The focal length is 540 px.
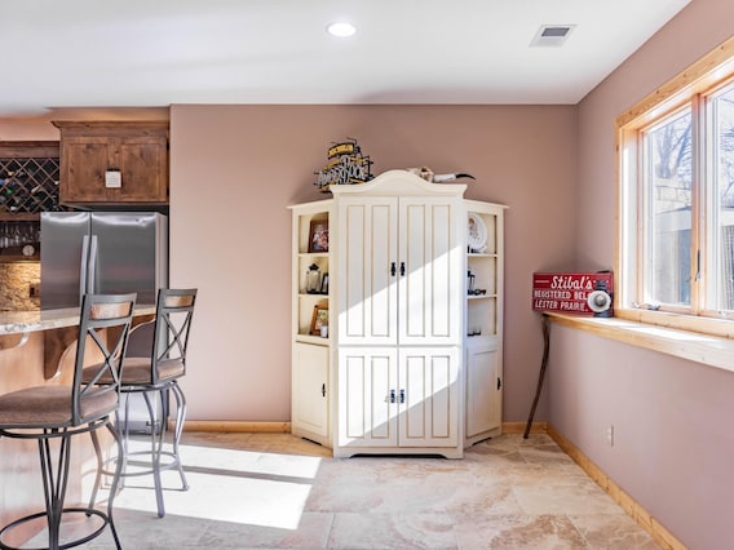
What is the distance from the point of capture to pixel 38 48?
3.41m

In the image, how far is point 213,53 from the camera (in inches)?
138

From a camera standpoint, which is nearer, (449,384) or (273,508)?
(273,508)

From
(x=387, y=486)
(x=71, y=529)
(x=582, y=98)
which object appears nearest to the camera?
(x=71, y=529)

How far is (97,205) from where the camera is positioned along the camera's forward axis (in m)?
4.66

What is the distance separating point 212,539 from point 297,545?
0.43 metres

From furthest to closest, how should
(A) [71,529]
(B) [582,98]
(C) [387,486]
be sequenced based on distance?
1. (B) [582,98]
2. (C) [387,486]
3. (A) [71,529]

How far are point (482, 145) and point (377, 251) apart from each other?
1.39 metres

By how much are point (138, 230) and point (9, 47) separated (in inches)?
56.4

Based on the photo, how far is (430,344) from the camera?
3.84 m

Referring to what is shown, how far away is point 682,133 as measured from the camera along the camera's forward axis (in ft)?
9.72

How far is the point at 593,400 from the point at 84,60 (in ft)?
13.2

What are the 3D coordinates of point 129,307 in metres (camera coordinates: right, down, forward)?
(-0.98, 0.14, 2.26)

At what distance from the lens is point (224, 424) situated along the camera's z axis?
4484 millimetres

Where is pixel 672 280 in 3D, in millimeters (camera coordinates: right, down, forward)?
(1747, 33, 3035)

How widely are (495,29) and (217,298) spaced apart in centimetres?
291

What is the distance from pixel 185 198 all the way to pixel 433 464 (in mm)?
2874

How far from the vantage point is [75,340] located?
2.75m

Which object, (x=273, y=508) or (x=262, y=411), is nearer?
(x=273, y=508)

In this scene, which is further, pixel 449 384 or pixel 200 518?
pixel 449 384

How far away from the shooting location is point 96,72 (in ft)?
12.6

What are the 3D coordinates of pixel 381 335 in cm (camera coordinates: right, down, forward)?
(11, 43, 386)

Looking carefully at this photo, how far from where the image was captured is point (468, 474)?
138 inches
